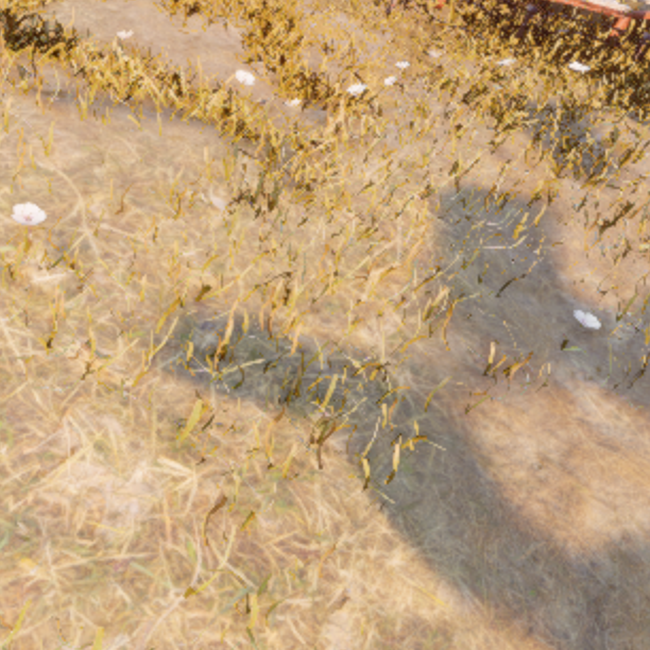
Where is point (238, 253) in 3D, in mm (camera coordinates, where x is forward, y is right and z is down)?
(5427, -710, -584)

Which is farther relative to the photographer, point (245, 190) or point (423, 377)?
point (245, 190)

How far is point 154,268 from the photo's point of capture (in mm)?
4923

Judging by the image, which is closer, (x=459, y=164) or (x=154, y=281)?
(x=154, y=281)

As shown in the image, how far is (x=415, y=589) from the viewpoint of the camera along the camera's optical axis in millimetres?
3955

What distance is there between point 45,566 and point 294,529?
1.35 m

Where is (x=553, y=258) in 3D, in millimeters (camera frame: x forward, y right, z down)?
(7249, 2337, -712)

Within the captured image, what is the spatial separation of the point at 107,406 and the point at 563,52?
9.42 metres

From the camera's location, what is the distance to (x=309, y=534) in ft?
12.9

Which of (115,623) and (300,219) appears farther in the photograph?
(300,219)

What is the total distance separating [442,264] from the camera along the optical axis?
21.2ft

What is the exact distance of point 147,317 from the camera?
15.0 ft

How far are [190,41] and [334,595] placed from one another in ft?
23.5

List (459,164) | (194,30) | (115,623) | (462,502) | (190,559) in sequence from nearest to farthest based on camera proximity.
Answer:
(115,623)
(190,559)
(462,502)
(459,164)
(194,30)

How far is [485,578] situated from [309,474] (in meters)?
1.20

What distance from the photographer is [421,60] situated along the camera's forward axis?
9.62 metres

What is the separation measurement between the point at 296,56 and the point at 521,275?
4218 mm

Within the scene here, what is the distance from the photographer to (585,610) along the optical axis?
4.29 meters

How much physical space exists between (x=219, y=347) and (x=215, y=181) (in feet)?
6.96

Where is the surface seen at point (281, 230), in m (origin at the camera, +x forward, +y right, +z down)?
(5.66, -0.38, -0.80)

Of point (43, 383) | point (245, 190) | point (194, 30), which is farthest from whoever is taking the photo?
point (194, 30)

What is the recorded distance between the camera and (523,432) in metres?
5.31

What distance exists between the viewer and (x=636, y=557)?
4.73m
